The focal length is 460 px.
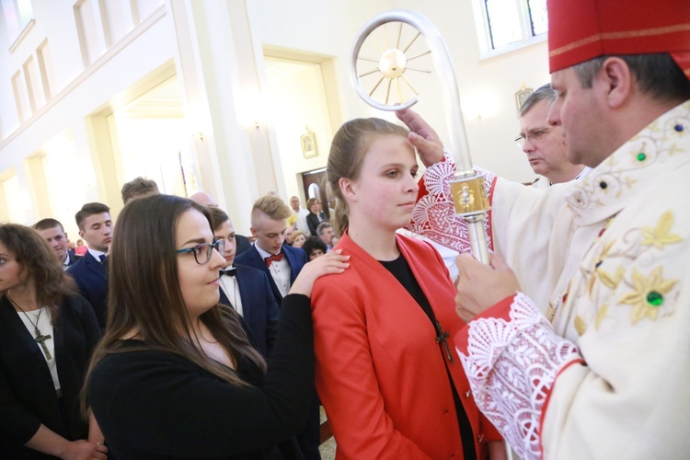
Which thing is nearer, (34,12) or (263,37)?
(263,37)

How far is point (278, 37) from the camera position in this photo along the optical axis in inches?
345

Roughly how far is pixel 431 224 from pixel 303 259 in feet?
7.48

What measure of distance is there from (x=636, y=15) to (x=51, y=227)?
5.23 meters

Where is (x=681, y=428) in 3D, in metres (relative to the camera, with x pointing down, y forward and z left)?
(0.29, 0.66, -0.48)

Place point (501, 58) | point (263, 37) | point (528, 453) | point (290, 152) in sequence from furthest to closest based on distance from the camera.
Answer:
point (290, 152) → point (501, 58) → point (263, 37) → point (528, 453)

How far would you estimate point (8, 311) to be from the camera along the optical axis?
2.25 m

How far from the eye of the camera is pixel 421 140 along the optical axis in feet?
5.08

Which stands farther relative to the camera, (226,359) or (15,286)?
(15,286)

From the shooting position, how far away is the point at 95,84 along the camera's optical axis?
34.3 feet

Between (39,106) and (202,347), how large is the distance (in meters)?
15.5

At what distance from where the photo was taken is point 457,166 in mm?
991

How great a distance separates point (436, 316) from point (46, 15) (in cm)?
1461

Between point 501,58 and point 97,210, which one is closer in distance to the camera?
point 97,210

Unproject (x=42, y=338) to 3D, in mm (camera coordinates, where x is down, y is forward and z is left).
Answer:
(536, 2279, 1498)

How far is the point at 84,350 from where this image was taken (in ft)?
7.86

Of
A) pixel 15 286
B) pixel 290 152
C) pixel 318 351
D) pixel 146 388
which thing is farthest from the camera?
pixel 290 152

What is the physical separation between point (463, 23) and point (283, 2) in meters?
4.60

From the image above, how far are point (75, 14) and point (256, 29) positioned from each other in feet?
18.3

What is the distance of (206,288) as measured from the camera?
55.6 inches

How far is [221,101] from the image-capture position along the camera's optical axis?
7.81 m

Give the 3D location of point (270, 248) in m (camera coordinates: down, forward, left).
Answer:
(0.15, 3.61, 0.59)

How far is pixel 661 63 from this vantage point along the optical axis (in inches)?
33.4
